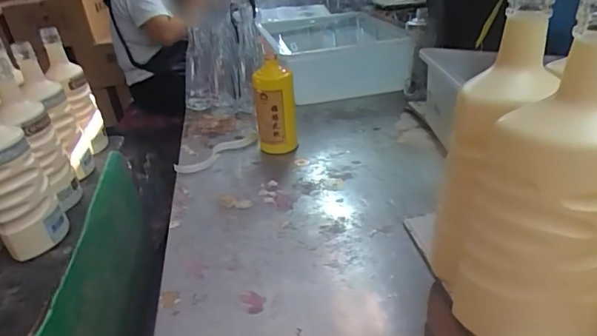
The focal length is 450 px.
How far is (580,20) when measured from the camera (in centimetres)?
26.9

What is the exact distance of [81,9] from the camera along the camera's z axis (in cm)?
172.9

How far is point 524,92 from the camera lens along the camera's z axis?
34.1 cm

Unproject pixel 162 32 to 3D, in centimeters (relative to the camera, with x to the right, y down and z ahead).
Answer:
(-40.3, -40.1, 134.6)

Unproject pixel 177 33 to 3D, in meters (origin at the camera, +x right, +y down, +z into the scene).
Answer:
(-0.349, -0.388, 1.310)

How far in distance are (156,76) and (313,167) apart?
0.843 m

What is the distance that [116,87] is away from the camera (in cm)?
186.6

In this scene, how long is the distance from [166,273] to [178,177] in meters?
0.261

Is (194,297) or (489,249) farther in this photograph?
(194,297)

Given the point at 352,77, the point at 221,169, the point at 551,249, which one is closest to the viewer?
the point at 551,249

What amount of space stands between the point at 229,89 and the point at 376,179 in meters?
0.451

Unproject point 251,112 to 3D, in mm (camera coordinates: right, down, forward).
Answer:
(-112, -133, 1082)

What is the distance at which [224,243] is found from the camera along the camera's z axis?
2.189 ft

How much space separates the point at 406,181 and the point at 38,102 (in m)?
0.604

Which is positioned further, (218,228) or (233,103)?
(233,103)

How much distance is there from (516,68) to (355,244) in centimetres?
37.7

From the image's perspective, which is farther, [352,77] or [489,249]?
[352,77]

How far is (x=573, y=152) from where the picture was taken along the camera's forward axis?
10.53 inches

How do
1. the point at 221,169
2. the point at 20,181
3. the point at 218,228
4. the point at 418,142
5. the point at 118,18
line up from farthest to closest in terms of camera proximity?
the point at 118,18
the point at 418,142
the point at 221,169
the point at 218,228
the point at 20,181

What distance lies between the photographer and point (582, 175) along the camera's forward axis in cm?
26.8

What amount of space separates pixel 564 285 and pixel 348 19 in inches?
44.16

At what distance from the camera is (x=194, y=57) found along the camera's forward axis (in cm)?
104.8

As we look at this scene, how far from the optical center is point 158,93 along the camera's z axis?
1517 mm
